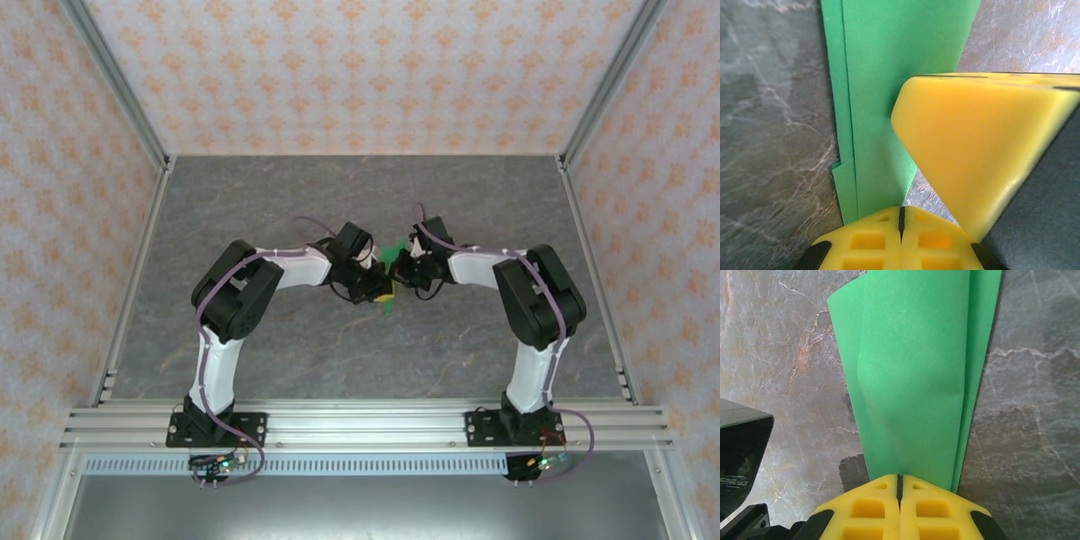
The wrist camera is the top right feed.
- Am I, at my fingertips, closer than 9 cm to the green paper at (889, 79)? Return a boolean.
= true
